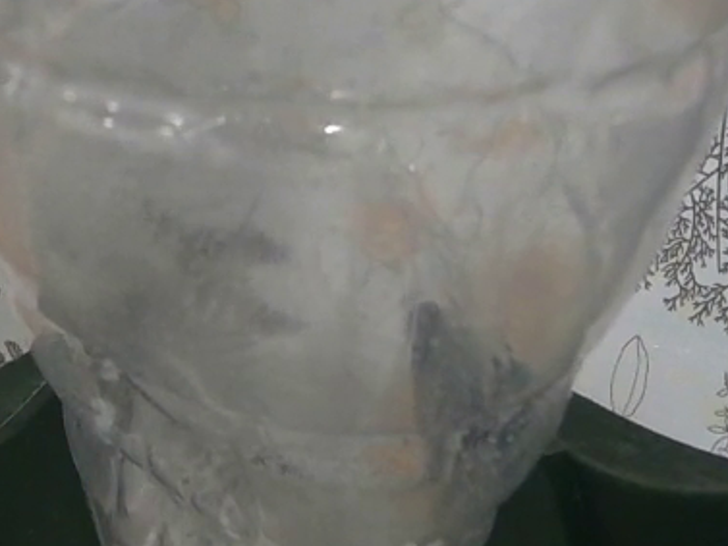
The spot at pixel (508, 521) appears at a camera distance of 9.2 cm.
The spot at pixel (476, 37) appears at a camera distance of 20.1 cm.
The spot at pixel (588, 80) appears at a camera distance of 19.9 cm.
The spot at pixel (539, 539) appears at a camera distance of 8.4 cm.
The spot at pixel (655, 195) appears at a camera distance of 20.2 cm.
